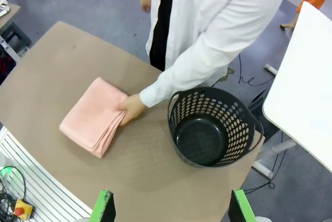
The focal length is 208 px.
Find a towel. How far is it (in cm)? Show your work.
Pixel: (93, 117)
Opposite edges: (78, 144), (115, 87)
Apparent size = √((115 − 78)² + (144 − 87)²) = 68 px
True size ≈ 25.0 cm
Distance from the camera = focal length × true size / apparent size = 208 × 25.0 / 68 = 76.5 cm
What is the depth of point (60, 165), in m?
0.725
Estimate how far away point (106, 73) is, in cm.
82.4
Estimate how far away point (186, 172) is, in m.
0.732
